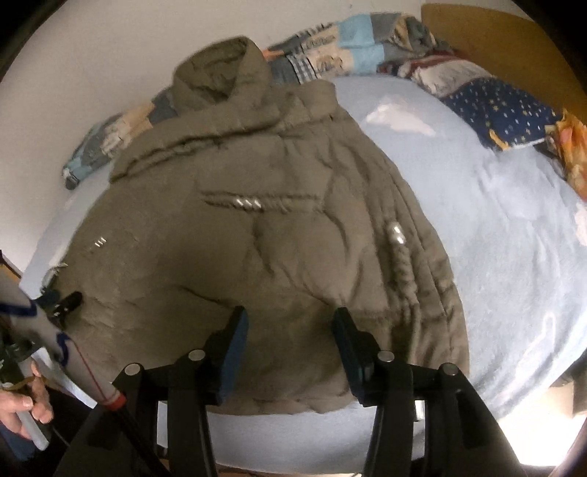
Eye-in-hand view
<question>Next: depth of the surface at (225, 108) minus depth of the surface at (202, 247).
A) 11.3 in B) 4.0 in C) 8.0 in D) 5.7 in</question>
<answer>D</answer>
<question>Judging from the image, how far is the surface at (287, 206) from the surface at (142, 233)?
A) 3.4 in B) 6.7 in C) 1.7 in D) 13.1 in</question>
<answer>B</answer>
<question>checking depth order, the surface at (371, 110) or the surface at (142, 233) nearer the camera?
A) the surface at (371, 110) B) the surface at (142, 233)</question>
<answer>B</answer>
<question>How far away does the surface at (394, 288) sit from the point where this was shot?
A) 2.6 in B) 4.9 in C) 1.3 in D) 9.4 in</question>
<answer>B</answer>
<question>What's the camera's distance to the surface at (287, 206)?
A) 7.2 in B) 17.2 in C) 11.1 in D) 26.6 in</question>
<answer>A</answer>
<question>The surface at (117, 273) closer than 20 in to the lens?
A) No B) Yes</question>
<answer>B</answer>
